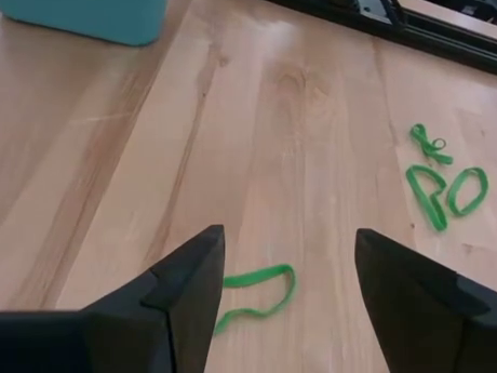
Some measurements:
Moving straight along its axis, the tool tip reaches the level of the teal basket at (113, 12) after 0.224 m.
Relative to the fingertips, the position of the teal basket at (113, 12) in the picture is higher.
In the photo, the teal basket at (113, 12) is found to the left of the gripper.
